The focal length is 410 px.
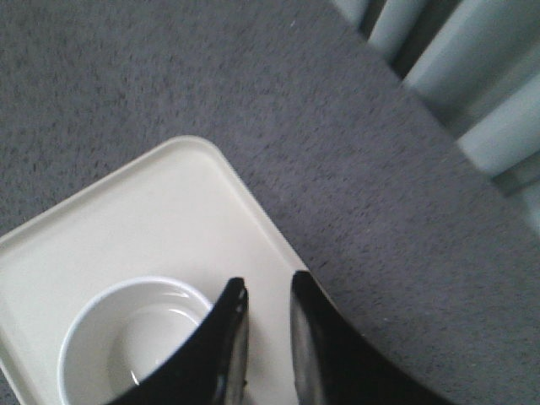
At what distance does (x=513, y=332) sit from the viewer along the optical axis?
36.3 cm

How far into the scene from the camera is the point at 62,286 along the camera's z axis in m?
0.324

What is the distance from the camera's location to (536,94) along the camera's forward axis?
33.3 centimetres

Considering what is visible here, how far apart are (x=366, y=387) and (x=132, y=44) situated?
41.6 centimetres

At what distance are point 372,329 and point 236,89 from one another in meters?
0.253

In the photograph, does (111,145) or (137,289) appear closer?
(137,289)

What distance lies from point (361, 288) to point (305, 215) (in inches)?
3.10

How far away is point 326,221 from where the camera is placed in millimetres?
374

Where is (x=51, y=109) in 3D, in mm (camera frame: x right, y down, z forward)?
(-194, -75, 376)

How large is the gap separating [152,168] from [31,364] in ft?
0.567

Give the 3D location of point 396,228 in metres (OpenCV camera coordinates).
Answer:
(0.119, 0.032, 0.381)

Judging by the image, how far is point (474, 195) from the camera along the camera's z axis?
40.4cm

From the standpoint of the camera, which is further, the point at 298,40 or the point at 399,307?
the point at 298,40

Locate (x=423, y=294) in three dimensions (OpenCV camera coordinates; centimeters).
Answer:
(13.6, 8.8, 36.3)

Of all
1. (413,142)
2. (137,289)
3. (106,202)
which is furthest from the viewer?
(413,142)

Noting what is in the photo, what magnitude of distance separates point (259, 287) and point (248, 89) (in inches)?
7.62

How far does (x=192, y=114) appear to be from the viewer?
0.393m

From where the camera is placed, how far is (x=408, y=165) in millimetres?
406

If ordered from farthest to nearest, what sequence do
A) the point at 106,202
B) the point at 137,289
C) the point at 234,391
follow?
1. the point at 106,202
2. the point at 137,289
3. the point at 234,391

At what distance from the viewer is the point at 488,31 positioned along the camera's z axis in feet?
1.175

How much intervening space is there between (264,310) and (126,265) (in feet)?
0.385

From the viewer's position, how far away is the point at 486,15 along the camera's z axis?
1.126ft

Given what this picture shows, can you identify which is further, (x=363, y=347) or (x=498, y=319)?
(x=498, y=319)
